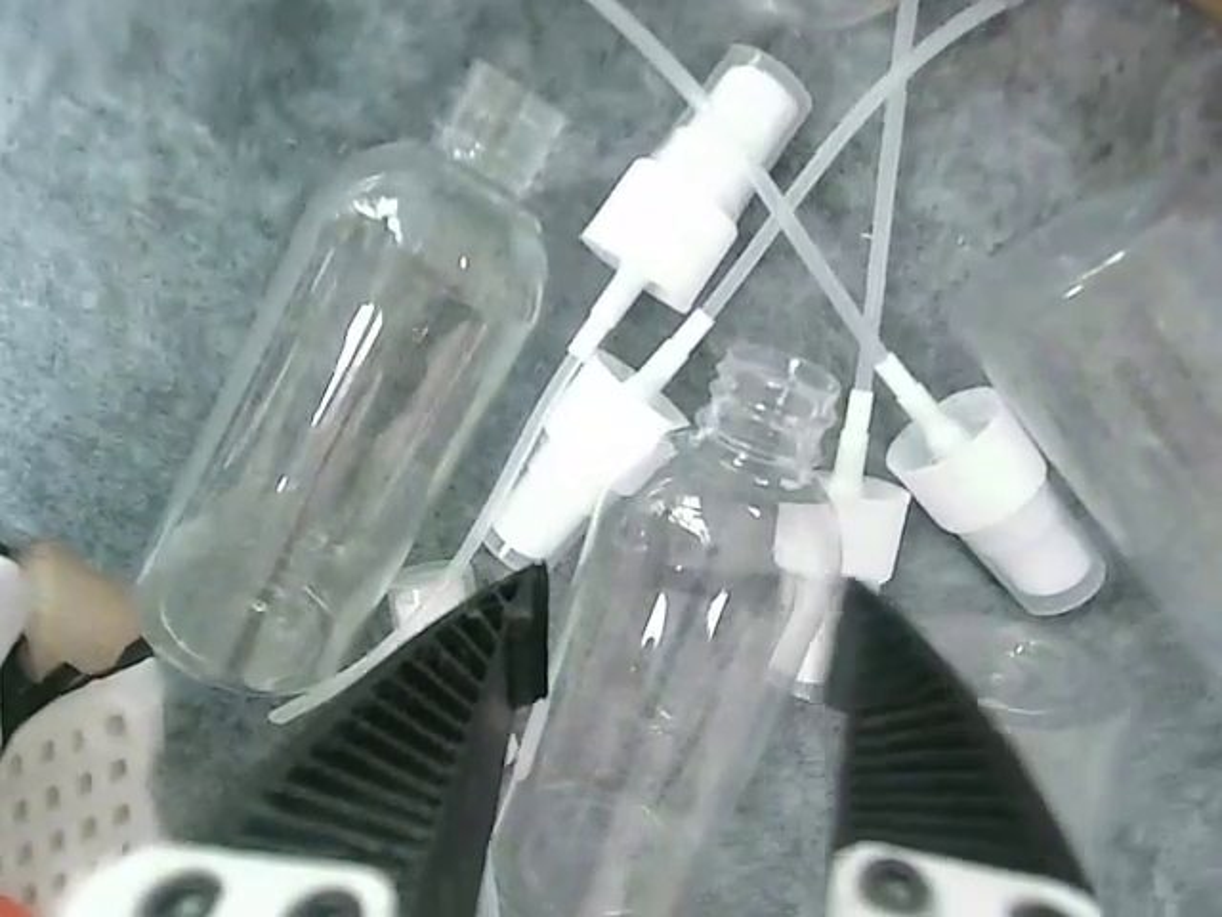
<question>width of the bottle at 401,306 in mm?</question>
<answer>46 millimeters</answer>
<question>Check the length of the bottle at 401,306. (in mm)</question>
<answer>123 millimeters</answer>
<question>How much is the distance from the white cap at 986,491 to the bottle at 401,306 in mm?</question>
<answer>113 millimeters</answer>
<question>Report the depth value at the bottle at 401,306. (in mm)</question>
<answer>165 millimeters</answer>
